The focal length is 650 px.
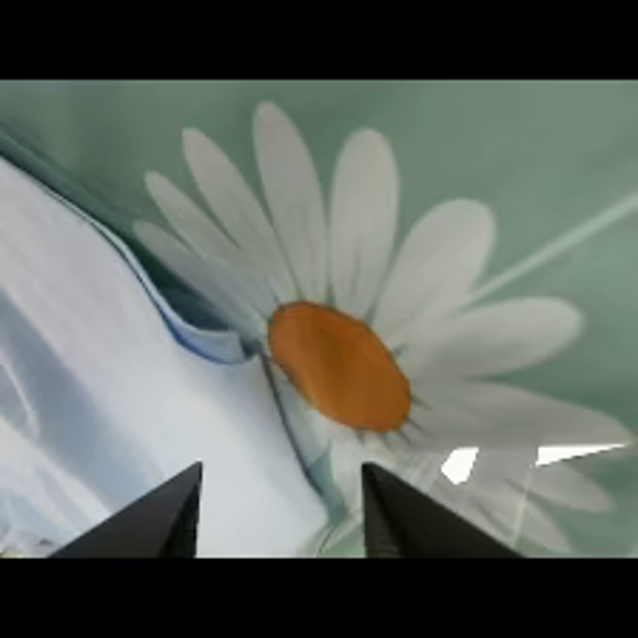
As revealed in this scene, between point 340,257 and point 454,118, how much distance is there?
0.148 feet

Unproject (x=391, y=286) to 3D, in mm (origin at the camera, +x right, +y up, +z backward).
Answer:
(25, 15, -145)

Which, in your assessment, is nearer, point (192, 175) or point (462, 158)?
point (462, 158)

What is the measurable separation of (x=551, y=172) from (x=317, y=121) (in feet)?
0.146

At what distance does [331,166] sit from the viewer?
13.1 centimetres

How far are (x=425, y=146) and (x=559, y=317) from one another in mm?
41

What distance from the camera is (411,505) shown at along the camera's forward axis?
0.159 m

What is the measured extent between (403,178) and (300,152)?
0.91 inches

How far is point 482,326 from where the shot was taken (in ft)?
0.449

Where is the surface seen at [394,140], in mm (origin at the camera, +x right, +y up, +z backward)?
(21, 39, -119)

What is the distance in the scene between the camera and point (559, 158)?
0.340 ft

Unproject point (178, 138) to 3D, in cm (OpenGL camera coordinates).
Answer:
(-2.3, 5.1, -15.3)

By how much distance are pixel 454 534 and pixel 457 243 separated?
0.063 metres

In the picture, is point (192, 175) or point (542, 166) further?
point (192, 175)

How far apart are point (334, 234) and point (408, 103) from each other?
3.7 cm

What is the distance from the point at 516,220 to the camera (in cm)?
11.6

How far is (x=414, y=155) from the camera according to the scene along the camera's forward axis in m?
0.119

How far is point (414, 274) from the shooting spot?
0.138m

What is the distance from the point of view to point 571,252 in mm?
114

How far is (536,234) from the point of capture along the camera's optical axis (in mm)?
115
